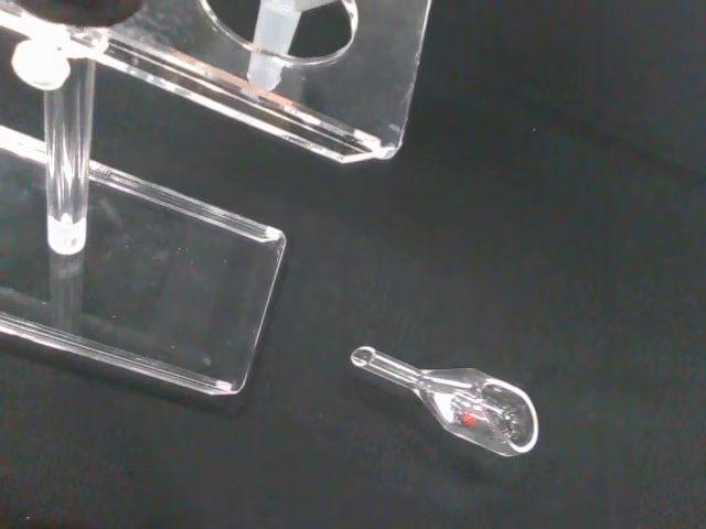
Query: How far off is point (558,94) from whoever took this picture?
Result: 52.7 cm
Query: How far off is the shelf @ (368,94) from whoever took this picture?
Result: 18.4 cm
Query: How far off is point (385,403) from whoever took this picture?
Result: 35.4 cm
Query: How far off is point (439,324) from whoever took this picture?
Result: 38.9 cm
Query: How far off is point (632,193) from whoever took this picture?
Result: 50.8 cm
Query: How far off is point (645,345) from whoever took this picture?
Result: 44.3 cm
